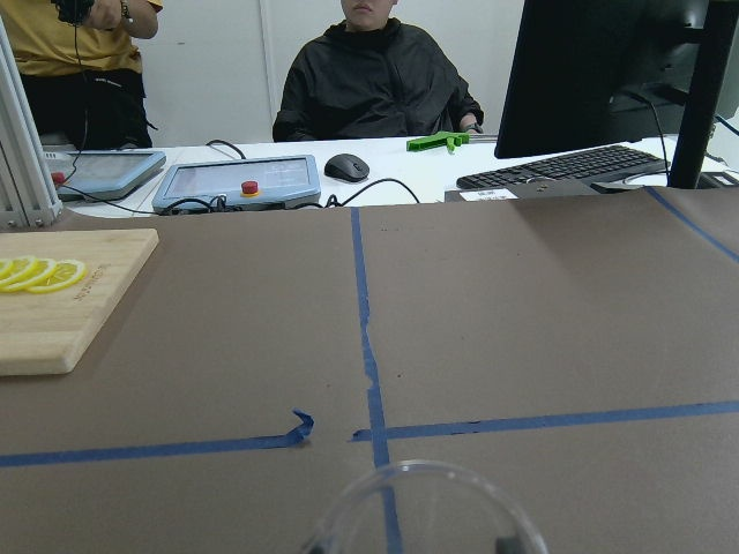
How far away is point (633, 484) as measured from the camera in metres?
0.325

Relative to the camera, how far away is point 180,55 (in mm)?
2322

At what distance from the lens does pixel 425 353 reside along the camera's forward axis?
0.438m

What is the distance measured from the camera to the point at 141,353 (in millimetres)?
444

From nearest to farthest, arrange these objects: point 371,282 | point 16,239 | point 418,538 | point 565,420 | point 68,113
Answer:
1. point 418,538
2. point 565,420
3. point 371,282
4. point 16,239
5. point 68,113

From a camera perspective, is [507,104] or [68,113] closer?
[507,104]

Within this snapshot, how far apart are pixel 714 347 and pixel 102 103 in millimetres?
1567

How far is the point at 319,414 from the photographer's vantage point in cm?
38.0

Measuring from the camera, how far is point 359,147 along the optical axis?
4.215 ft

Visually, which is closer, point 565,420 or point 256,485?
point 256,485

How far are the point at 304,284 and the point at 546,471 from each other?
11.48 inches

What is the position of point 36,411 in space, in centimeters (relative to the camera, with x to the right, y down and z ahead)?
(-24.3, 9.9, 38.7)

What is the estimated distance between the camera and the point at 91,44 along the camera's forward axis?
59.76 inches

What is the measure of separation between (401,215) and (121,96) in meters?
1.208

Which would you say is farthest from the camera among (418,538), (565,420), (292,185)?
(292,185)

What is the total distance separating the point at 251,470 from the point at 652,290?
16.00 inches

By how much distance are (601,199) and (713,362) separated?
1.117 feet

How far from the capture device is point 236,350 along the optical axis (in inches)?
17.57

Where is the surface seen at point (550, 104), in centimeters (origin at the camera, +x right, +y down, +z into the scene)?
(24.6, -23.5, 73.3)

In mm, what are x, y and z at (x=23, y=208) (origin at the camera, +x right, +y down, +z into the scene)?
(-418, -80, 640)

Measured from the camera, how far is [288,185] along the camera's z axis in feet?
3.241

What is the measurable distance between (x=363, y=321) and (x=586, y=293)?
21.7 cm

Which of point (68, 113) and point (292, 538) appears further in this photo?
point (68, 113)
